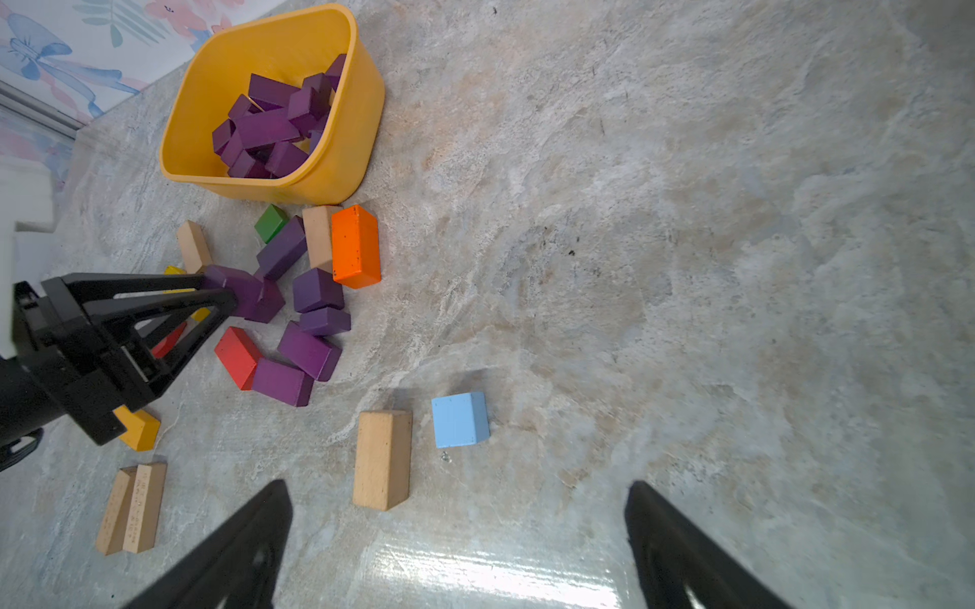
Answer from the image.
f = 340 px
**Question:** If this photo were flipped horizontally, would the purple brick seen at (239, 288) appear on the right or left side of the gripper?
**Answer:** right

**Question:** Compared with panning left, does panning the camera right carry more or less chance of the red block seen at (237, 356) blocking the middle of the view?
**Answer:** less

